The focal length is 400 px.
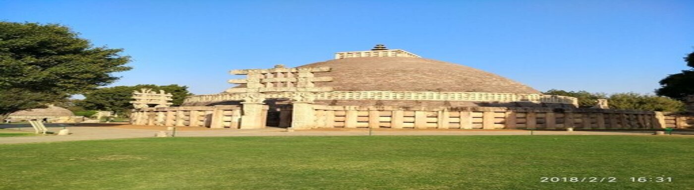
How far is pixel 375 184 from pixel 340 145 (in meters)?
6.77

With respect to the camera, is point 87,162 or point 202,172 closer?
point 202,172

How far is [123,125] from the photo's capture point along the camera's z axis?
36031mm

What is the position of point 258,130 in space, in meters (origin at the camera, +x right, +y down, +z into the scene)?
(-5.18, 2.08, 23.25)

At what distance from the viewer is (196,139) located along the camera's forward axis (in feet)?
49.9

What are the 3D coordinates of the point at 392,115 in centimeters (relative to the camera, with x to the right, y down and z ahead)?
(300, 133, 2614)

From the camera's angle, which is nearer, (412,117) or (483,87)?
(412,117)

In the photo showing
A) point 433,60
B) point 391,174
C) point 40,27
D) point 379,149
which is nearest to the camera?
point 391,174

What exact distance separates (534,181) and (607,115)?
92.2 ft

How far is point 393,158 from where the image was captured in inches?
356

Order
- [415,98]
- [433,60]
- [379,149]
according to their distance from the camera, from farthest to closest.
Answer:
[433,60]
[415,98]
[379,149]

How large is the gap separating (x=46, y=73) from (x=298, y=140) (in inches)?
720

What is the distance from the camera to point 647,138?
16.2 metres

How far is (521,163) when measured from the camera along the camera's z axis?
8.09 meters

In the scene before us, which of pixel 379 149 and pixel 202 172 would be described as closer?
pixel 202 172

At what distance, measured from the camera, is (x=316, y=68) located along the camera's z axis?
27250 mm

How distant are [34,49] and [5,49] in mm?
2030

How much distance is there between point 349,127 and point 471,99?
43.7 ft

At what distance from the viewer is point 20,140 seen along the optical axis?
14.2 m

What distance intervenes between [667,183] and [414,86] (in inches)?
1280

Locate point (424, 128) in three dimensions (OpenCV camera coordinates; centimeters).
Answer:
(496, 212, 2552)

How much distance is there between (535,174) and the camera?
663 centimetres

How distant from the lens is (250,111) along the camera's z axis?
26.5m
